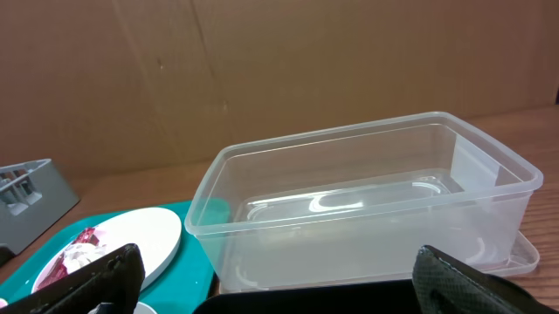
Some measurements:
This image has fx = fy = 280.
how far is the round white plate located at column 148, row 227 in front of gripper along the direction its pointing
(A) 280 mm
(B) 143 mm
A
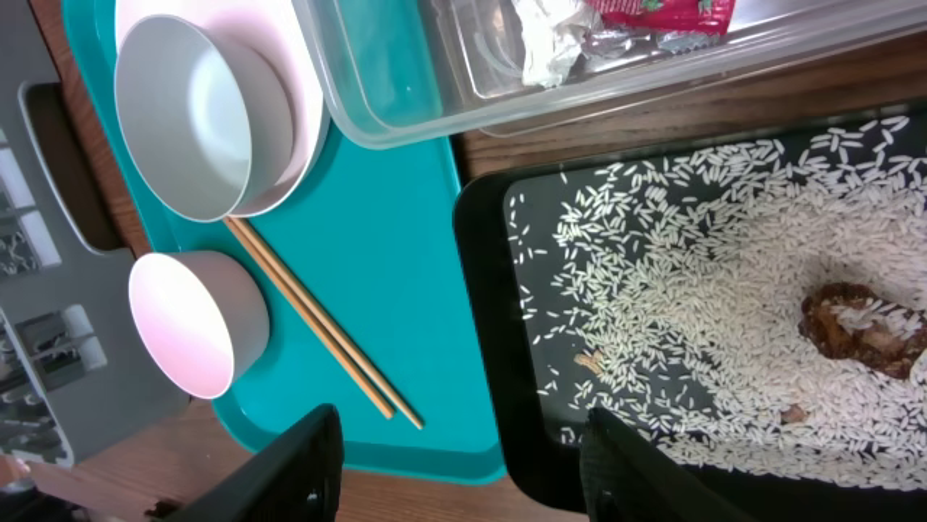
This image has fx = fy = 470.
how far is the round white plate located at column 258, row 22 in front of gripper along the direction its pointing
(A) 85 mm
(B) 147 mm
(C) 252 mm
C
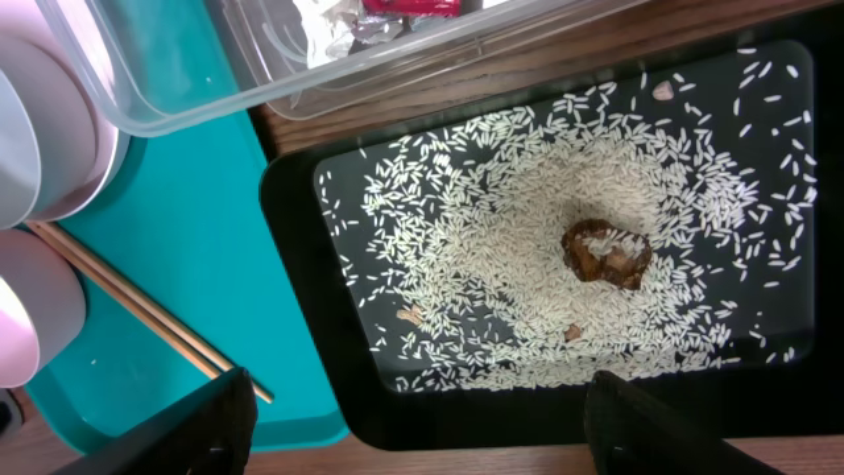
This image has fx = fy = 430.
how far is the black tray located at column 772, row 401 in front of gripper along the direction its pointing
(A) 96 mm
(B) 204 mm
A
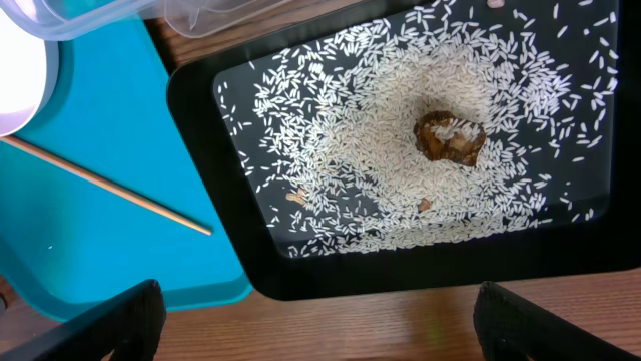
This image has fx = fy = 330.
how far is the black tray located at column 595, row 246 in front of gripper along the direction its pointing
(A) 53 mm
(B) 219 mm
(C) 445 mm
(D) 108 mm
D
